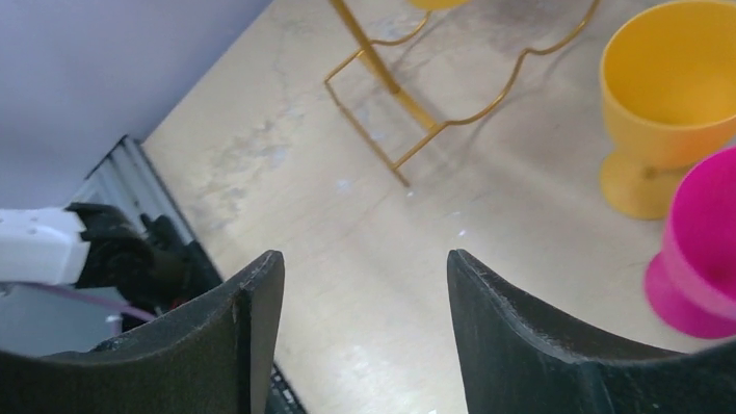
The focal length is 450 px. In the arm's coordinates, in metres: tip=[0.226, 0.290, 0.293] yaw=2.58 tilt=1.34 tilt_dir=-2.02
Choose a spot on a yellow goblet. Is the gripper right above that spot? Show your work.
Yellow goblet: pixel (690, 60)
Spot straight below the gripper: (510, 350)
Gap right in the image ≈ 0.150 m
Gap up in the image ≈ 0.151 m
Image right, in the arm's axes = (cos(yaw), sin(yaw)) = (cos(2.58), sin(2.58)) = (-0.846, 0.533)
Image up, in the arm's axes = (-sin(yaw), cos(yaw)) = (-0.533, -0.846)
Move = gap right * image right + gap up * image up = 0.150 * (-0.846, 0.533) + 0.151 * (-0.533, -0.846) = (-0.207, -0.048) m
Target = tip + move = (0.226, 0.290) + (-0.207, -0.048) = (0.019, 0.242) m
Distance to move = sqrt((-0.207)^2 + (-0.048)^2) = 0.212 m
Lined up (within 0.02 m)? 0.212 >= 0.02, so no
